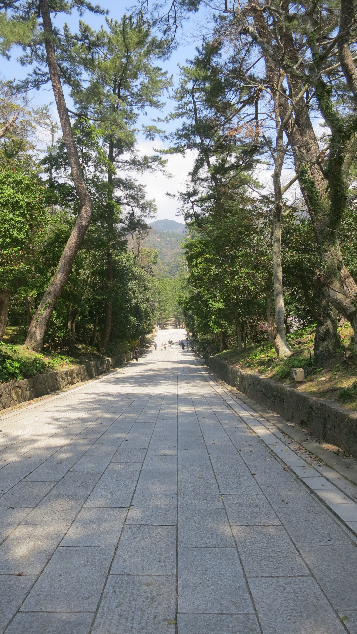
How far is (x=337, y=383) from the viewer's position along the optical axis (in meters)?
6.57

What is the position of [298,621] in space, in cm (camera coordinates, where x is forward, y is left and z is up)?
(216, -66, -167)

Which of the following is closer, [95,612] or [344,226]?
[95,612]

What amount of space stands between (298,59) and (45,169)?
11.1 m

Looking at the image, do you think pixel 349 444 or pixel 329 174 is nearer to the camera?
pixel 349 444

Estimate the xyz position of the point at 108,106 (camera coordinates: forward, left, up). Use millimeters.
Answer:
(16688, 2966, 8937)

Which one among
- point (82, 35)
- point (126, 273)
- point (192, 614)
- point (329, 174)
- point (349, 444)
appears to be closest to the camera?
point (192, 614)

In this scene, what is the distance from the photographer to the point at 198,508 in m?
3.55

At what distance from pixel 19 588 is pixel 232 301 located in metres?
15.3

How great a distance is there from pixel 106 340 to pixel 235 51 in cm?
1818

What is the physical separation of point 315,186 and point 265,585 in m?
7.24

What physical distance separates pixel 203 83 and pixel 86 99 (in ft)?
16.8

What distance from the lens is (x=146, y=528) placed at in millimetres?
3178

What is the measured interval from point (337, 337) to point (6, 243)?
8466 mm

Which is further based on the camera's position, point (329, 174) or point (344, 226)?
point (344, 226)

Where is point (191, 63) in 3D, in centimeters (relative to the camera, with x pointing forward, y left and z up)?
(1373, -45, 883)

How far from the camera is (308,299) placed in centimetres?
1361

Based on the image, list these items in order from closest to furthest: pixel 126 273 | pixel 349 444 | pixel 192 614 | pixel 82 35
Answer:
pixel 192 614
pixel 349 444
pixel 82 35
pixel 126 273

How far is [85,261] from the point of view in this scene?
20.9m

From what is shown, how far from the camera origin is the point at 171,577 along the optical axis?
2.53 meters

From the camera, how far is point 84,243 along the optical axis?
58.0ft

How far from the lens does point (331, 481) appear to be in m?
4.16

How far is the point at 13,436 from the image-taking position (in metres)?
6.44
